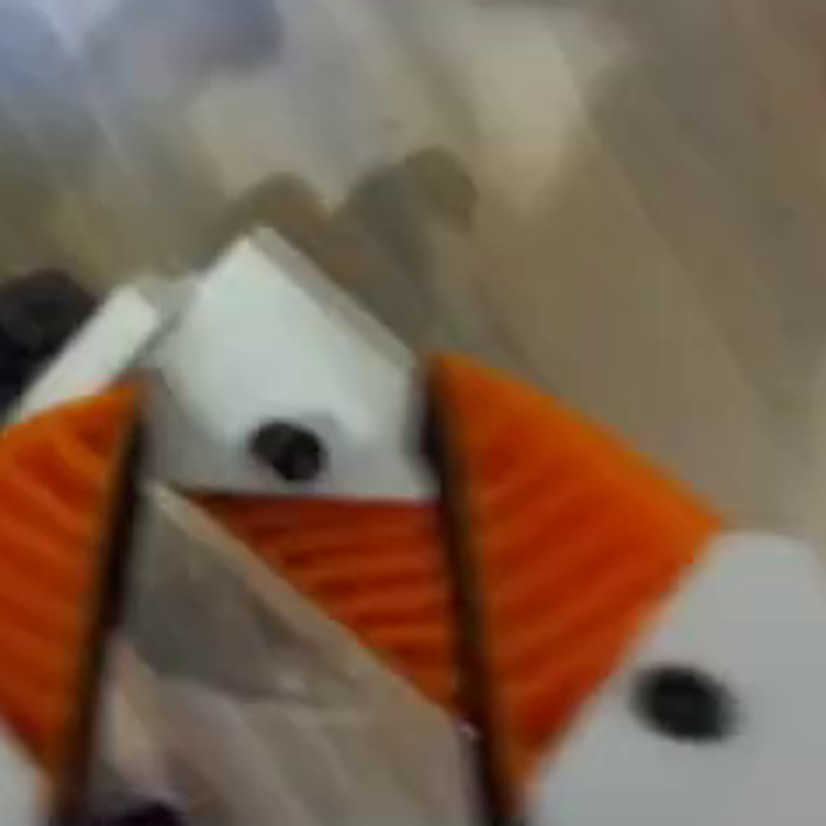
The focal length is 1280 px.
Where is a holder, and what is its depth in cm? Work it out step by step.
Position in the image: (264, 400)
Endpoints: (290, 243), (290, 491)
Span in the image = 491 − 243 = 248 px
Actual span ≈ 3.9 cm
Distance = focal length × actual span ÷ span in the image = 1280 × 3.9 ÷ 248 = 20.1 cm
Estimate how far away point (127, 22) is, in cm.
36.2
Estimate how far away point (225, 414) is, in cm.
19.8
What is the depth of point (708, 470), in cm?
35.1
